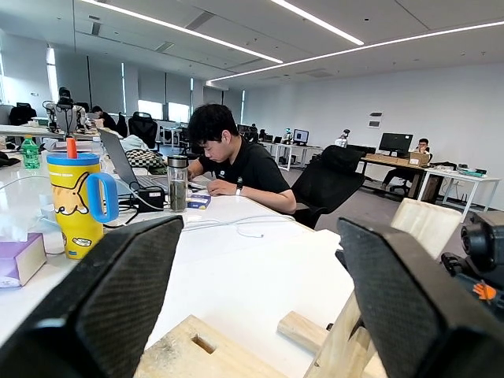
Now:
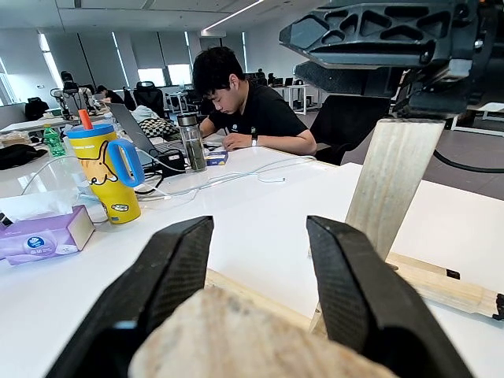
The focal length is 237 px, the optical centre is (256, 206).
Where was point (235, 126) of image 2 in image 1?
[222, 172]
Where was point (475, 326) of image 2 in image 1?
out of view
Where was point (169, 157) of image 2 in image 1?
[150, 194]
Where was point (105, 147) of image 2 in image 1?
[84, 178]
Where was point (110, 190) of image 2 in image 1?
[76, 222]
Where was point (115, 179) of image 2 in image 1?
[85, 211]
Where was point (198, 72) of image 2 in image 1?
[196, 119]
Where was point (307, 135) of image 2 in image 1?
[289, 194]
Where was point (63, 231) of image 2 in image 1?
[9, 262]
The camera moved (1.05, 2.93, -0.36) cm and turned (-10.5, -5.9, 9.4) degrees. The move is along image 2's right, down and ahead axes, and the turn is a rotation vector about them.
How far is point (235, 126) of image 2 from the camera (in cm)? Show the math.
Same point in image 1: (222, 172)
Lens distortion: small
Corrected for the turn = (222, 172) rotated by (10.5, 5.9, -9.4) degrees = (237, 131)
Disparity in y = 131 − 126 = 5 px, too small to triangulate
Depth by eye ≈ 122.1 cm
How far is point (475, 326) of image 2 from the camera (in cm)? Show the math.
Same point in image 1: out of view, so can't triangulate
Depth by eye ≈ 25.8 cm
